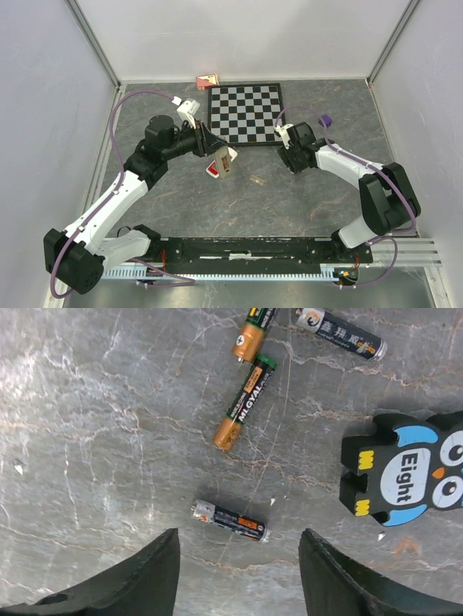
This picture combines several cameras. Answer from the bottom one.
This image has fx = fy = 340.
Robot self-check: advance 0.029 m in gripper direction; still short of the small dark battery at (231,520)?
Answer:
no
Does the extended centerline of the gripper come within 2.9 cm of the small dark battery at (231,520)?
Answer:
yes
